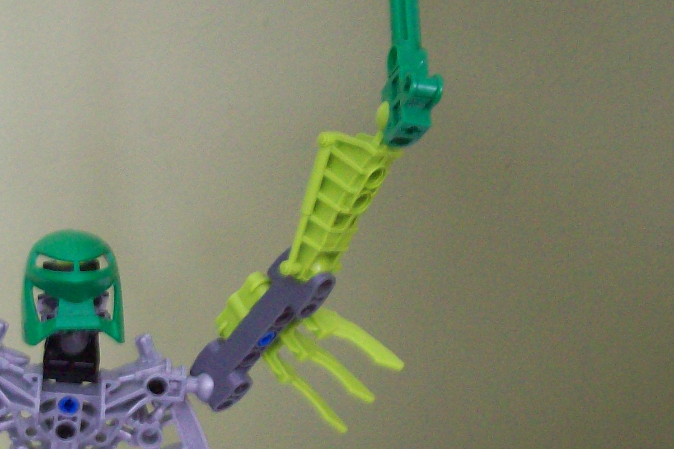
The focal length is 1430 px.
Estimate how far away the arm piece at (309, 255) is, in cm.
39.5
